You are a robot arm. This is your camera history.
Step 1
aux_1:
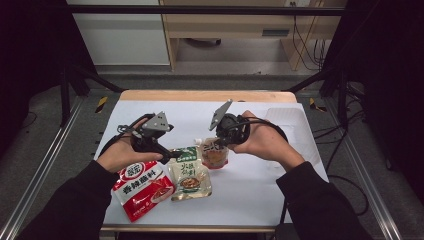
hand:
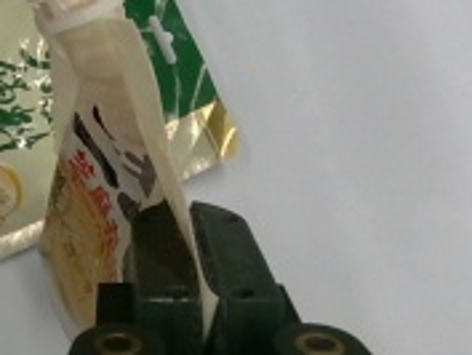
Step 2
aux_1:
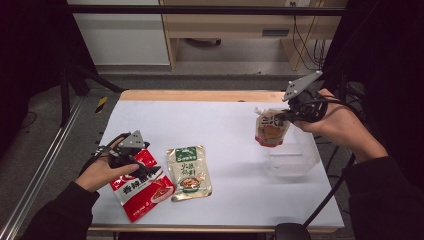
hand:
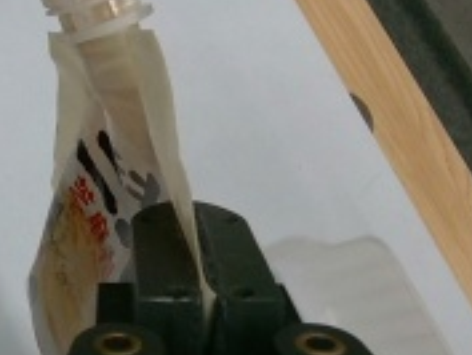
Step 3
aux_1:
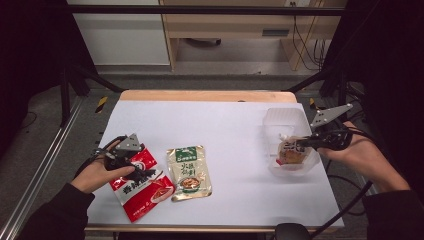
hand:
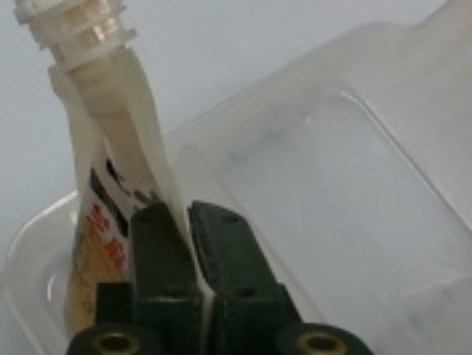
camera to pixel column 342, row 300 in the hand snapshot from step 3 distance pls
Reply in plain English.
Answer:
297 millimeters.
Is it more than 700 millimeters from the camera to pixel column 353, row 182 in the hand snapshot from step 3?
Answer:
nope
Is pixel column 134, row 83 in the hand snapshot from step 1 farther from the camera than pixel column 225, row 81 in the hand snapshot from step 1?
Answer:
nope
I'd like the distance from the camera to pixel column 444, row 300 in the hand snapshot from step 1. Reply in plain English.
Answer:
The depth is 315 millimeters.
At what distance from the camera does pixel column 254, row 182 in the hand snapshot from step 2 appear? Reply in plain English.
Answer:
About 400 millimeters from the camera.
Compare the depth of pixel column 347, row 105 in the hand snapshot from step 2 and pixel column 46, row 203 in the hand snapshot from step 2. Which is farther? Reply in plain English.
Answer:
It would be pixel column 347, row 105 in the hand snapshot from step 2.
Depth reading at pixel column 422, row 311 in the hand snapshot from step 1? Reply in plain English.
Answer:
Around 310 millimeters.
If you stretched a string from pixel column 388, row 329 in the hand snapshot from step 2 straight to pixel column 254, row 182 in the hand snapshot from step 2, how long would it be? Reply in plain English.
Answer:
Straight line: 125 millimeters.
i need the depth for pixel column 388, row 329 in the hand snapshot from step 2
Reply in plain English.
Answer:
It's 336 millimeters away.
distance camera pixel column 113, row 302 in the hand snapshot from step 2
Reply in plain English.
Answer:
I'd estimate 84 millimeters.
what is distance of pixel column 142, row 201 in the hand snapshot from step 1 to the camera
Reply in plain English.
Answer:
About 97 millimeters from the camera.
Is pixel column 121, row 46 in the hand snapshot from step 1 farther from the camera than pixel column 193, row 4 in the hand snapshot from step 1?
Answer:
nope
